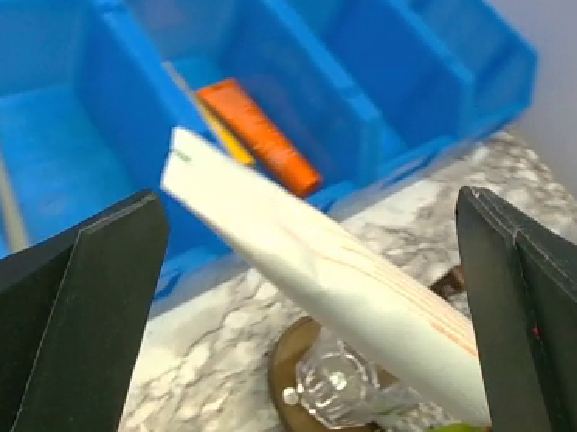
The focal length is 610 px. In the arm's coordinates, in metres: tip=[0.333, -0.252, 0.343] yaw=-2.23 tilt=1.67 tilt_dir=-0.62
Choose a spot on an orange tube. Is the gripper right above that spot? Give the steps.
Orange tube: at (256, 133)
Where the gripper would land: below the image
Error right in the image: about 0.057 m
Error up in the image: about 0.311 m
Image right, in the arm's axes = (cos(yaw), sin(yaw)) = (cos(-2.23), sin(-2.23)) = (-0.612, -0.790)
Image up, in the arm's axes = (-sin(yaw), cos(yaw)) = (0.790, -0.612)
Move = error right * image right + error up * image up = 0.057 * (-0.612, -0.790) + 0.311 * (0.790, -0.612) = (0.211, -0.235) m
Target = tip + move = (0.333, -0.252) + (0.211, -0.235) = (0.544, -0.487) m
Distance to move = sqrt(0.211^2 + (-0.235)^2) = 0.316 m
Lined up (within 0.02 m)? 0.316 >= 0.02, so no
